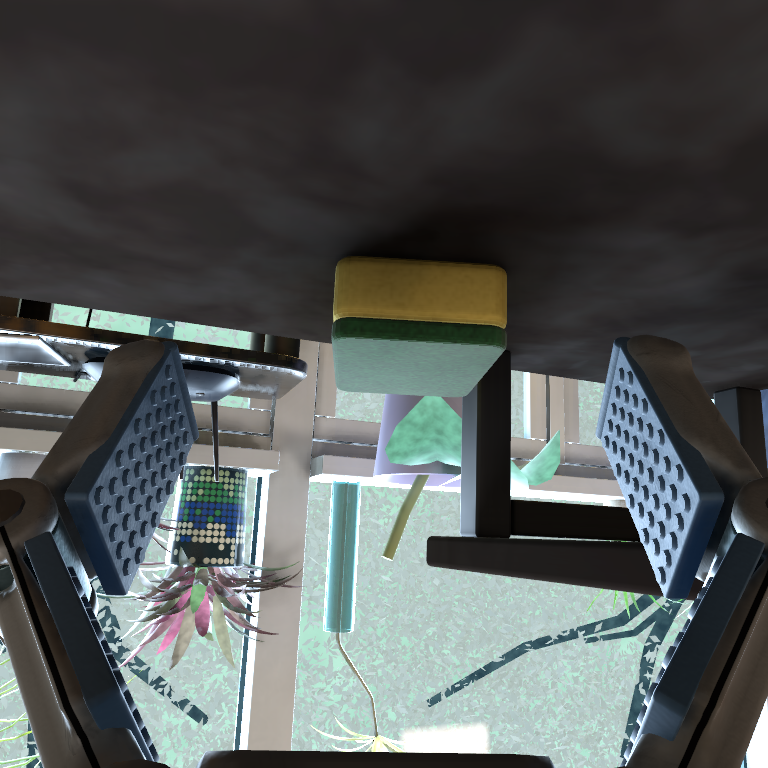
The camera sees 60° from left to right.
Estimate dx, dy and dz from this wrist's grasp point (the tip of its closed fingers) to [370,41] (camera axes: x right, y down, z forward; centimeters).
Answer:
(-0.5, -7.5, 0.4)

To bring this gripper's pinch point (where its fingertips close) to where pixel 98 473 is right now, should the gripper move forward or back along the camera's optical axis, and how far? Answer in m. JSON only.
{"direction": "back", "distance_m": 0.034}

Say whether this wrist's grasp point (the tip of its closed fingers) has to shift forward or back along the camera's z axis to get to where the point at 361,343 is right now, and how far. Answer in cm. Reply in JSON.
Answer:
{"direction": "forward", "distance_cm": 10.9}

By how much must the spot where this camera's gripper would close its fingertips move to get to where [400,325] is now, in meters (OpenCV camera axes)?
(0.004, -0.024, 0.103)

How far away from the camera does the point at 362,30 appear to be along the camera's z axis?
137 mm

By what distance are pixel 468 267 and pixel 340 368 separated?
72 mm

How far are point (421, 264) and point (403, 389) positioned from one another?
0.283 feet

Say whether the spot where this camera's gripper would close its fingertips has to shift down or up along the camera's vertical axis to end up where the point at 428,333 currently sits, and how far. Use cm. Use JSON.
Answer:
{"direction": "up", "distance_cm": 2.1}

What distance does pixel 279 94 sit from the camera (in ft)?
0.519

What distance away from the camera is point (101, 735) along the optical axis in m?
0.075

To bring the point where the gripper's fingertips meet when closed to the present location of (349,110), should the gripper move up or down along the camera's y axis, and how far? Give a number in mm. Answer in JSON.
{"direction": "up", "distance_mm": 70}

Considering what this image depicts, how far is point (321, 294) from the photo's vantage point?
288 mm

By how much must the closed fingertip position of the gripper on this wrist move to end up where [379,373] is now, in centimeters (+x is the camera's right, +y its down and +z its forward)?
(-0.4, -0.7, 15.2)

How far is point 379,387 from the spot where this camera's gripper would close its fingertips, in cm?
17.9

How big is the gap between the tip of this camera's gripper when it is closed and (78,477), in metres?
0.061

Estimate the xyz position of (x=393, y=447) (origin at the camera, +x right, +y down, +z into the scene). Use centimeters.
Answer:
(1.4, 9.7, 101.7)

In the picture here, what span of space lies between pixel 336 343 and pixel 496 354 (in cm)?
6.0

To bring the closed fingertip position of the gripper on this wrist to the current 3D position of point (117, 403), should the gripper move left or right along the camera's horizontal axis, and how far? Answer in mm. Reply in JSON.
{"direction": "left", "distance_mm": 48}

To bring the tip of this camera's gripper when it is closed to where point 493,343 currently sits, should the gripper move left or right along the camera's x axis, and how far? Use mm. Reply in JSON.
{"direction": "right", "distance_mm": 37}

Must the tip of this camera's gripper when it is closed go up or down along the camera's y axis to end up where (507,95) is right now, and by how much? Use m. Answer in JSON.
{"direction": "up", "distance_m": 0.070}
